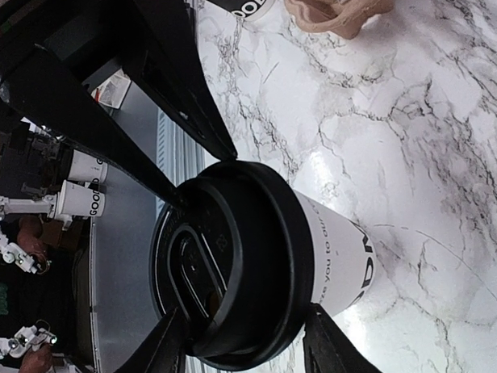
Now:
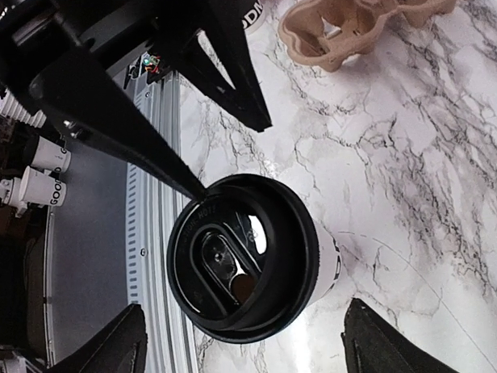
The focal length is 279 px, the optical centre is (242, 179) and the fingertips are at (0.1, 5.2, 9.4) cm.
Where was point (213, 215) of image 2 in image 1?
[188, 215]
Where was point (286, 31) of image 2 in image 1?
[292, 2]
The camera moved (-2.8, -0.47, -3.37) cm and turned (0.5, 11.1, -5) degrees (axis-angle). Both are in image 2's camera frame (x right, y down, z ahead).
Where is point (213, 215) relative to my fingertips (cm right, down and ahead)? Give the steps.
Same point in image 1: (188, 215)
Lens distortion: small
Corrected for the turn = (188, 215) rotated by (-0.5, -11.1, 5) degrees = (126, 212)
Disparity in x = 126 - 213 = -87 px
Pixels from centre = 126 - 242 = -116 px
Depth = (focal length * move right - pixels from centre * move ahead) / disparity = (279 * (-2.8) - (-116) * (-3.37)) / (-87) = (-781.2 - 390.92) / (-87) = -1172.12 / (-87) = 13.5 cm
Right of the camera = (x - centre x) * depth / focal length = (213 - 242) * 13.5 / 279 = -1.4 cm
Down from the camera = (y - centre y) * depth / focal length = (215 - 179) * 13.5 / 279 = 1.7 cm
Offset = (right, down, depth) - fingertips = (-1.4, 1.7, 13.5) - (0.1, 5.2, 9.4) = (-1.5, -3.5, 4.1) cm
Between the fingers? no
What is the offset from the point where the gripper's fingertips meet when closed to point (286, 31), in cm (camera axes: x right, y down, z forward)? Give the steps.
Same point in image 1: (292, 2)
Lens distortion: too large to triangulate
Depth ~ 25.9 cm
Right of the camera ~ 4.5 cm
Down from the camera ~ -15.3 cm
Offset = (right, down, depth) - fingertips = (4.5, -15.3, 25.9) - (0.1, 5.2, 9.4) = (4.4, -20.5, 16.5) cm
Between the fingers? no
